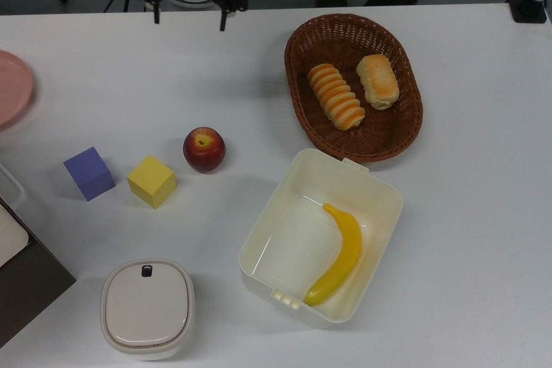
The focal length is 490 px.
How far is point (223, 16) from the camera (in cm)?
66.6
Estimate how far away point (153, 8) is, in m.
0.656
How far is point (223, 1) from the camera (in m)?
0.638
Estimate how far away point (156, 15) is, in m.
0.667
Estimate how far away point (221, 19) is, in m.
0.672
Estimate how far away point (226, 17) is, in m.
0.671
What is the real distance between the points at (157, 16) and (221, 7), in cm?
9.2
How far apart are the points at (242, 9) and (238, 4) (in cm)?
1.0
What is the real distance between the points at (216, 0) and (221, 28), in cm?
5.9
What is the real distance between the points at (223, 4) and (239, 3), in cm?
2.1
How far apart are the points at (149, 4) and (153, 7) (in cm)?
0.8
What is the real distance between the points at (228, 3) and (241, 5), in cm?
1.9
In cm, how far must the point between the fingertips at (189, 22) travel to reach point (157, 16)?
4.7
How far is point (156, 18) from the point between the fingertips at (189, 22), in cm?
4.7
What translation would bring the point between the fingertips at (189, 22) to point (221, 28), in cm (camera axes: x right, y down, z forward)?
4.6, 1.1, -0.6
